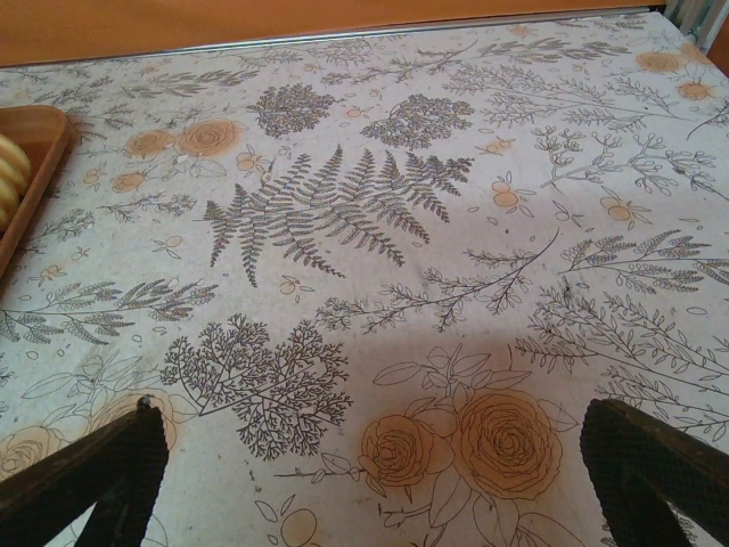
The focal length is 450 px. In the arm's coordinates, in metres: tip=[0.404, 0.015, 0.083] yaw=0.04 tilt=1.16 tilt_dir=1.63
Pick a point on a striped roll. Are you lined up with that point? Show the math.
Striped roll: pixel (9, 172)
Spot straight below the gripper: (385, 505)
Gap right in the picture ≈ -0.198 m
Gap up in the picture ≈ 0.161 m
Picture right, in the arm's axes = (cos(yaw), sin(yaw)) = (cos(0.04), sin(0.04)) = (0.999, 0.040)
Picture up, in the arm's axes = (-sin(yaw), cos(yaw)) = (-0.040, 0.999)
Move = gap right × picture right + gap up × picture up = -0.198 × (0.999, 0.040) + 0.161 × (-0.040, 0.999) = (-0.204, 0.153) m
Target = tip + move = (0.404, 0.015) + (-0.204, 0.153) = (0.200, 0.168) m
Length of the move = √((-0.204)² + 0.153²) = 0.255 m
Lined up (within 0.02 m)? 0.255 ≥ 0.02, so no
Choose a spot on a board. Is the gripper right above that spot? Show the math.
Board: pixel (35, 147)
Spot straight below the gripper: (385, 505)
Gap right in the picture ≈ -0.221 m
Gap up in the picture ≈ 0.214 m
Picture right, in the arm's axes = (cos(yaw), sin(yaw)) = (cos(0.04), sin(0.04)) = (0.999, 0.040)
Picture up, in the arm's axes = (-sin(yaw), cos(yaw)) = (-0.040, 0.999)
Move = gap right × picture right + gap up × picture up = -0.221 × (0.999, 0.040) + 0.214 × (-0.040, 0.999) = (-0.229, 0.205) m
Target = tip + move = (0.404, 0.015) + (-0.229, 0.205) = (0.175, 0.220) m
Length of the move = √((-0.229)² + 0.205²) = 0.307 m
Lined up (within 0.02 m)? 0.307 ≥ 0.02, so no
